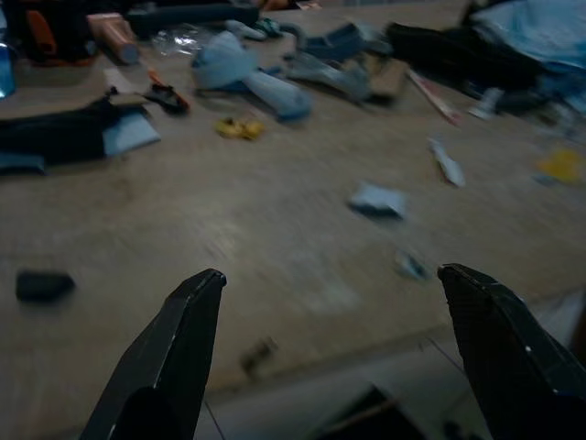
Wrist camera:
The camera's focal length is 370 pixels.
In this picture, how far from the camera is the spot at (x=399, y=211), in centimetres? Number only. 29.9
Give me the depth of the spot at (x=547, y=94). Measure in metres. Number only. 0.418
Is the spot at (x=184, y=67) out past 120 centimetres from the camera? nope
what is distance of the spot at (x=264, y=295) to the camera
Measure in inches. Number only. 9.6
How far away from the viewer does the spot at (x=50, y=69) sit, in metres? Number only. 0.491
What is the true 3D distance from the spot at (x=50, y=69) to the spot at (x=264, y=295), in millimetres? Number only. 465
